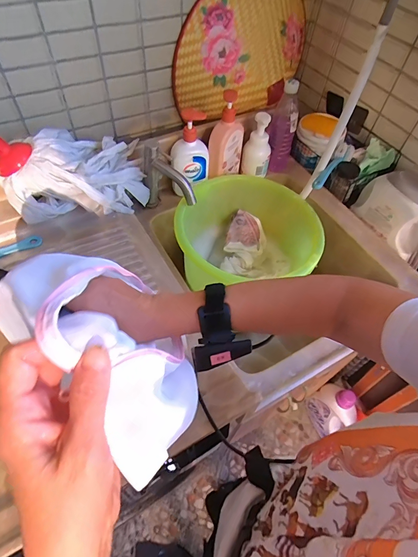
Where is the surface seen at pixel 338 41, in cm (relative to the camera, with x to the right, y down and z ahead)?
(34.7, -63.6, 88.2)

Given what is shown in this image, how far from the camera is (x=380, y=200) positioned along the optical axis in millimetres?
788

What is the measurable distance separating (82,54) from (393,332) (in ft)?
2.609

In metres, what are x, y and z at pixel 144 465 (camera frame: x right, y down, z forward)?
(-0.038, 0.110, 0.193)

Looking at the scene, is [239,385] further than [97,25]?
No

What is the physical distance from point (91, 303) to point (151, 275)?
267mm

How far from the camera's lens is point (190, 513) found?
44.07 inches

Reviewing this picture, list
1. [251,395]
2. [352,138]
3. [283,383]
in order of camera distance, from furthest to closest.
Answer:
[352,138] > [283,383] > [251,395]

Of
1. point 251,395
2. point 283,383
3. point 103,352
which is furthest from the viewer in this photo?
point 283,383

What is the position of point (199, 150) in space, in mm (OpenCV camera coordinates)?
(-22, -302, 774)

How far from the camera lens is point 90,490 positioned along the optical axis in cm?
16.8

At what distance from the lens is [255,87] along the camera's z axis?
807mm

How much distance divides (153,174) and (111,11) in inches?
12.90

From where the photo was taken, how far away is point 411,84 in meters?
0.761

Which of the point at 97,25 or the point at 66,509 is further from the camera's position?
the point at 97,25

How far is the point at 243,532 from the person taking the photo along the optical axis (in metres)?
0.370

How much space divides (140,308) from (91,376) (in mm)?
179

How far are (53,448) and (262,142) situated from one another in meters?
0.817

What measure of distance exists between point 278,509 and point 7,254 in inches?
24.44

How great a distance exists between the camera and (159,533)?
1061 millimetres

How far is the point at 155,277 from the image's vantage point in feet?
2.028

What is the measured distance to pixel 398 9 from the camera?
0.746m

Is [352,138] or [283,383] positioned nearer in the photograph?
[283,383]
